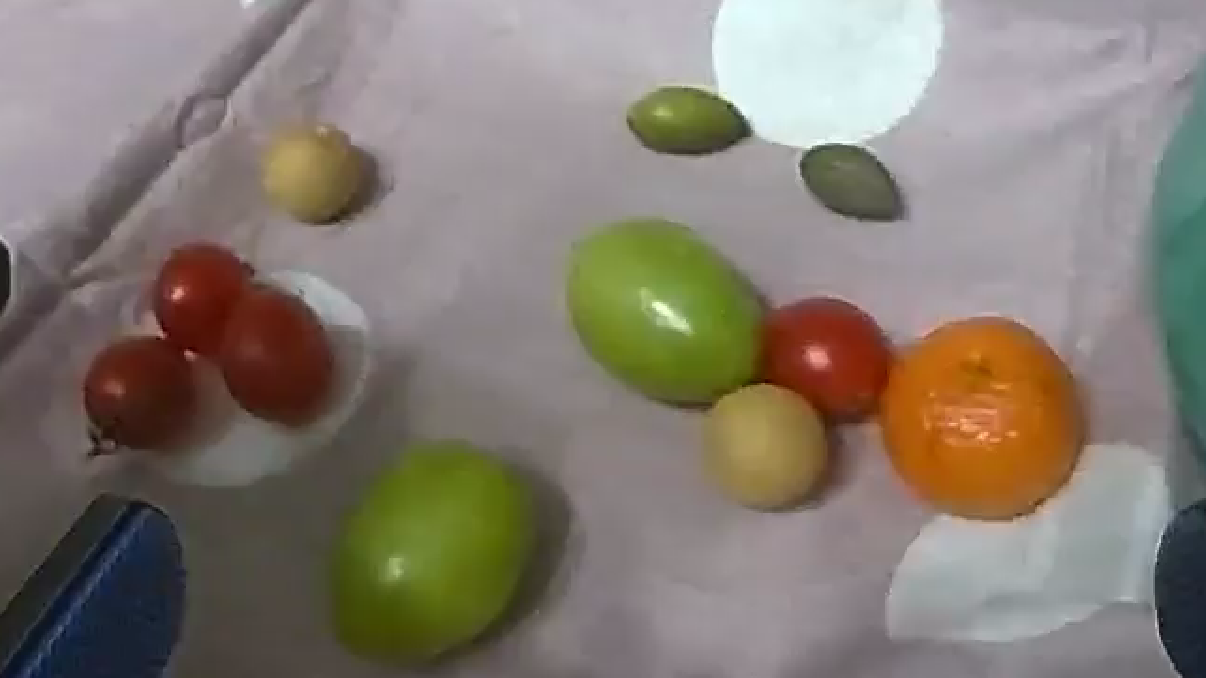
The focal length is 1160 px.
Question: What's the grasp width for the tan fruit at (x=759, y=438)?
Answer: 1.1 inches.

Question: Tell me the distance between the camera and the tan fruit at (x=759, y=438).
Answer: 9.7 inches.

